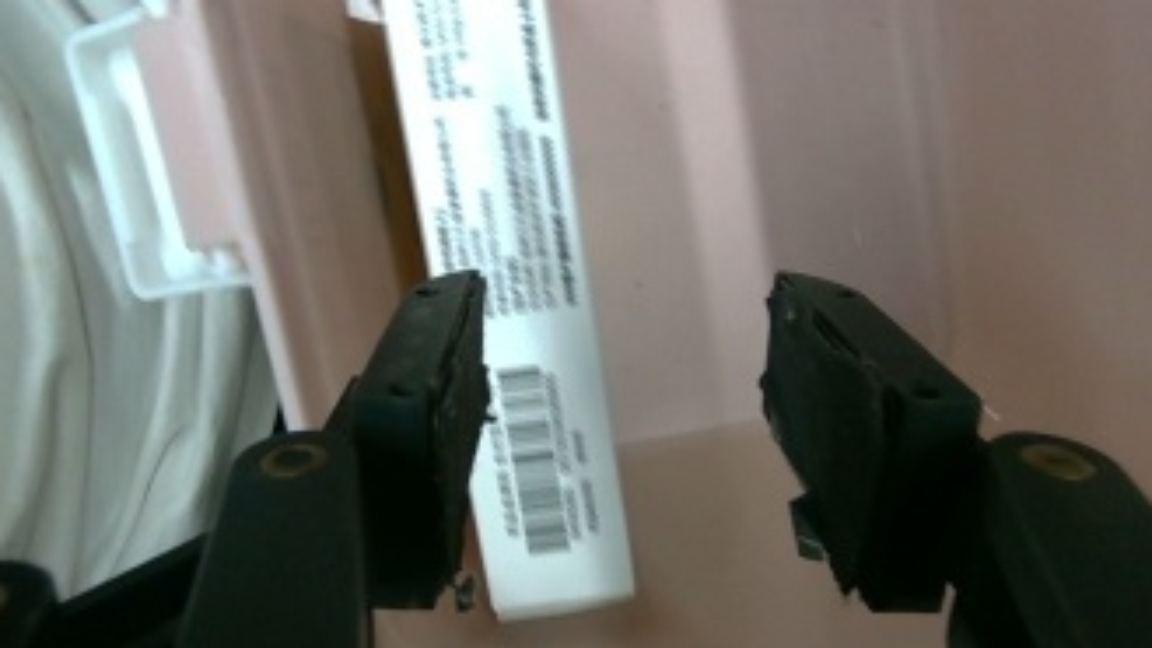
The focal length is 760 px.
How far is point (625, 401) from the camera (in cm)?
23.4
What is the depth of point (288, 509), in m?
0.063
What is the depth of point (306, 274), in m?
0.115
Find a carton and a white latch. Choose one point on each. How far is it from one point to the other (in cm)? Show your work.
Carton: pixel (495, 127), depth ≈ 13.3 cm
White latch: pixel (141, 162), depth ≈ 12.6 cm
Offset in the image plane ≈ 5.9 cm
Depth offset = 13.3 − 12.6 = 0.7 cm
Total distance = √(offset in the image plane² + depth offset²) = √(5.9² + 0.7²) = 5.9 cm
